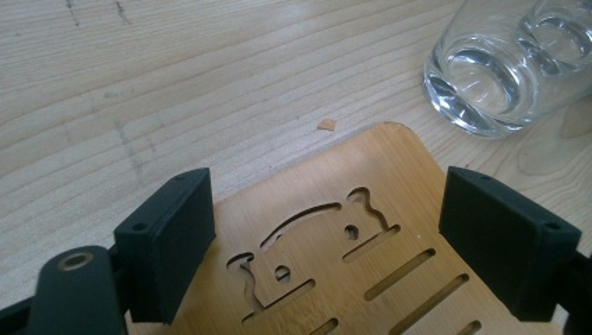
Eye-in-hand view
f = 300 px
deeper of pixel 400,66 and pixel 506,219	pixel 400,66
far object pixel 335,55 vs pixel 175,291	pixel 335,55
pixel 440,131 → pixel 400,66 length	1.7 inches
